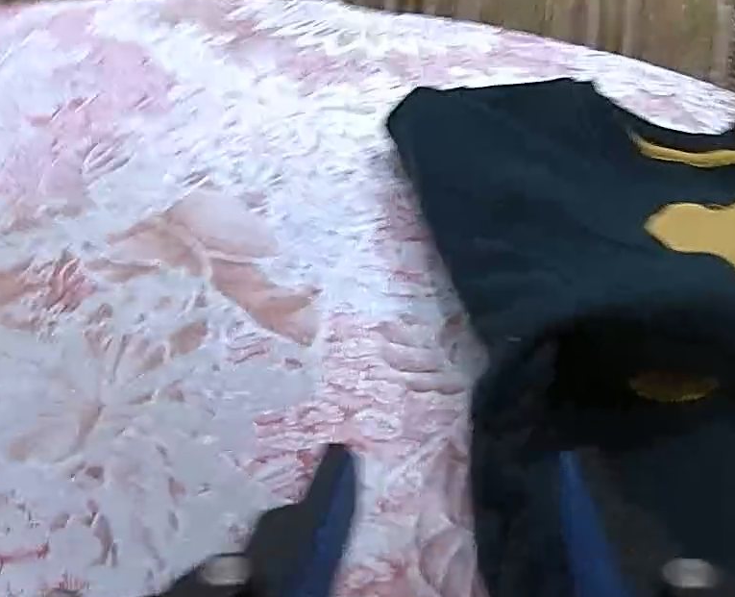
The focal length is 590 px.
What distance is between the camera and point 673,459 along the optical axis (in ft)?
0.52

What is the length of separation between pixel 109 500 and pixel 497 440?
0.11m

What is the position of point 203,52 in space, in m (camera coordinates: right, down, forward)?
(-0.103, -0.147, 0.327)

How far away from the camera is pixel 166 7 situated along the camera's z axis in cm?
38.1

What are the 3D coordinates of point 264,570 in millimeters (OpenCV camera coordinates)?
(-17, 41, 82)

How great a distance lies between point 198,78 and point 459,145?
0.528ft

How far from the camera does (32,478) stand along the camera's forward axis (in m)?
0.14

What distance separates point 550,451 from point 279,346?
0.09 m

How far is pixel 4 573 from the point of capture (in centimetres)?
12.1

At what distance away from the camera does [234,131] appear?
0.878 ft

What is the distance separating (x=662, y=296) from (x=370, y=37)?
0.922 feet

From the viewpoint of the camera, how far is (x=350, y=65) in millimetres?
330

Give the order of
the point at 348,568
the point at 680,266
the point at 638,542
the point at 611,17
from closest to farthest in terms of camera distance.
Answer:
the point at 638,542 → the point at 348,568 → the point at 680,266 → the point at 611,17

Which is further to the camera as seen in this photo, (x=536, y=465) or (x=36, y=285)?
(x=36, y=285)

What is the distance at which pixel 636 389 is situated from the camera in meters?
0.17

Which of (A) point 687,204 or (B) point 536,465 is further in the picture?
(A) point 687,204

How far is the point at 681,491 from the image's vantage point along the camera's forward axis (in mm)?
150
